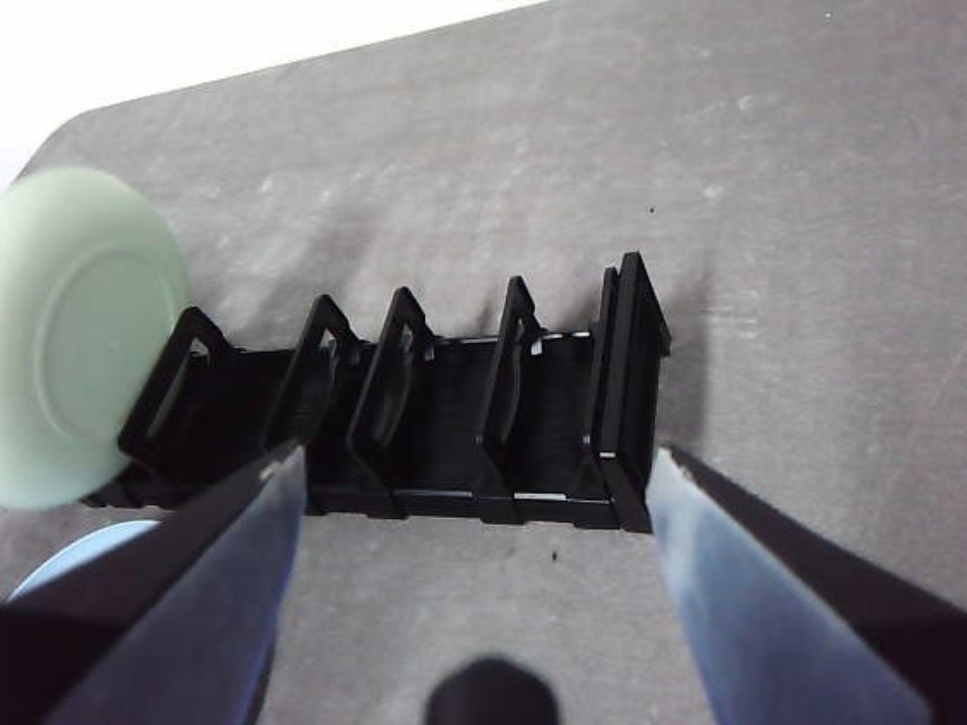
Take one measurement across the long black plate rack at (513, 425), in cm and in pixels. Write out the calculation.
Actual size ≈ 30.9 cm
Opposite edges: (154, 369), (656, 392)
Size in the image = √((656 − 154)² + (392 − 369)²) = 503 px
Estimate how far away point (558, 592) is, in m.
0.385
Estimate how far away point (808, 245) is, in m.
0.451
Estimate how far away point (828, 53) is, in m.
0.540
